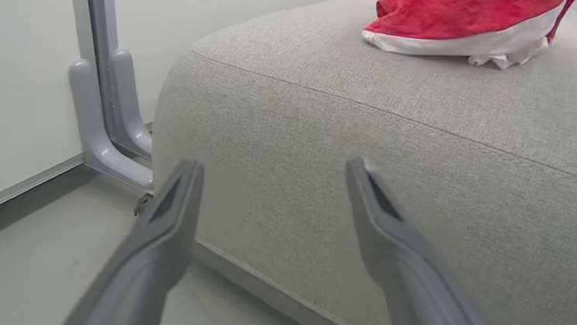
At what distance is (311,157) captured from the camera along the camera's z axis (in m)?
0.323

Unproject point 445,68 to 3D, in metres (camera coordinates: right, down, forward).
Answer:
(0.137, -0.083, 0.329)

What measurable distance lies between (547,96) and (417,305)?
31.0cm

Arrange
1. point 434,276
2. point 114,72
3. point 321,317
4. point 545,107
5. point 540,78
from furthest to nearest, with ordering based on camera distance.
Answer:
point 114,72, point 321,317, point 540,78, point 545,107, point 434,276

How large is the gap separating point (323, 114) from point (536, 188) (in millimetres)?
162

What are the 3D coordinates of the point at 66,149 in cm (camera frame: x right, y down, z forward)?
(-37.0, -2.2, 62.9)

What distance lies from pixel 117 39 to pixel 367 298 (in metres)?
0.573

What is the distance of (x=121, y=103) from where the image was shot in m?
0.686

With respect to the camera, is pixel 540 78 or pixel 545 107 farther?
pixel 540 78

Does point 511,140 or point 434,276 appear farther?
point 511,140

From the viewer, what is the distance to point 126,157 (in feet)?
2.206

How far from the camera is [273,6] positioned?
1030mm

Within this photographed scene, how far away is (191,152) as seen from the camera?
0.401 metres

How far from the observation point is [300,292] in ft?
1.307

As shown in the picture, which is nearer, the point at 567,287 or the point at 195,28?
the point at 567,287

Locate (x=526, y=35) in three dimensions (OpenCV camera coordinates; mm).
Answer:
(211, -112, 327)

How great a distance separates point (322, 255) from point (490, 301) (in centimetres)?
13.9

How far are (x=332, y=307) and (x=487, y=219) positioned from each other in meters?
0.181

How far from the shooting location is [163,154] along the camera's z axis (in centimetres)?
43.4

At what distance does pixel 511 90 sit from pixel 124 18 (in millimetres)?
597

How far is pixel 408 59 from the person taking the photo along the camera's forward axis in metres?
0.342

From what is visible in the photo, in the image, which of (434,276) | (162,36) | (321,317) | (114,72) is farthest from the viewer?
(162,36)

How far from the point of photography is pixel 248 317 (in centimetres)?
51.7
